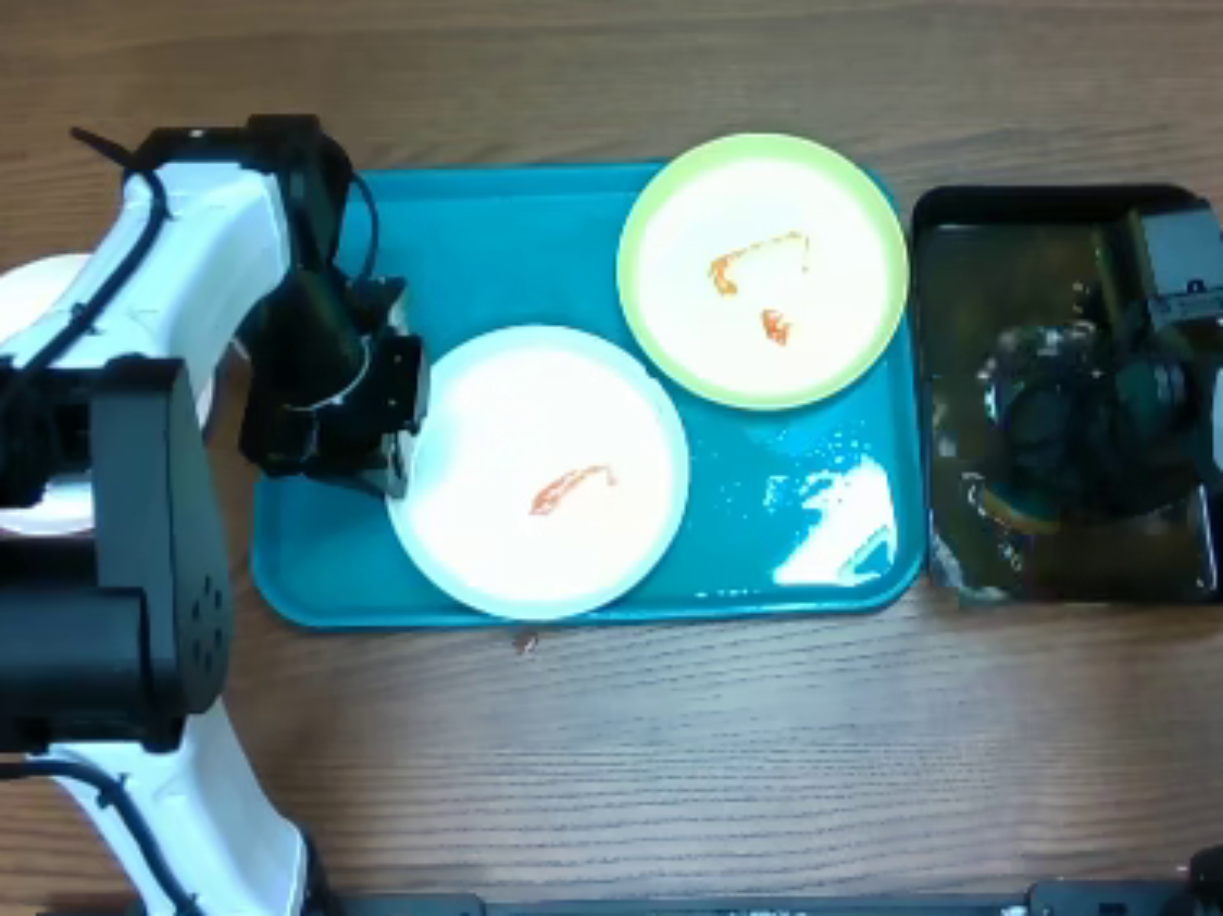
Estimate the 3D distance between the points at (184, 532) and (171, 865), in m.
0.183
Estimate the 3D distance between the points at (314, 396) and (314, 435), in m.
0.032
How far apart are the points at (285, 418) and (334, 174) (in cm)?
13.6
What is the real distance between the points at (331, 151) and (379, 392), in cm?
13.3
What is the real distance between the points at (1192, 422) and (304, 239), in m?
0.414
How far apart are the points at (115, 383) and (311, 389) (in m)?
0.286
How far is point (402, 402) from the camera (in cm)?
80.1
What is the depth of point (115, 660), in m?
0.490
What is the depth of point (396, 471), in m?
0.881
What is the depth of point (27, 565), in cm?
50.3
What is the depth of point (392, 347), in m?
0.830
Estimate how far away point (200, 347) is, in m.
0.577
